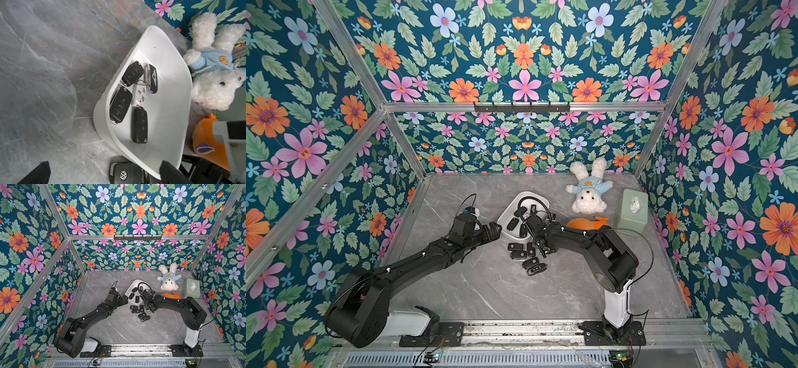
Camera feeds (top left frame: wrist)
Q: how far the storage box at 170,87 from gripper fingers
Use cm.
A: 26.5
